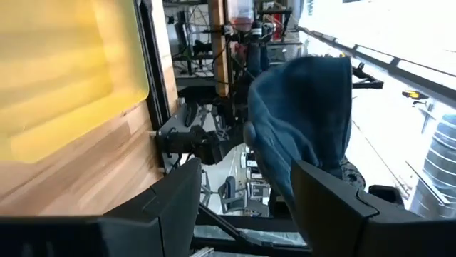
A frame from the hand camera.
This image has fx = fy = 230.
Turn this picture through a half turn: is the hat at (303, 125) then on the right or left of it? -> left
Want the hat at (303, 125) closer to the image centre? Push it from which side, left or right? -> right
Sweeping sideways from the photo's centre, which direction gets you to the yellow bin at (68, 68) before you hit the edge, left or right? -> left
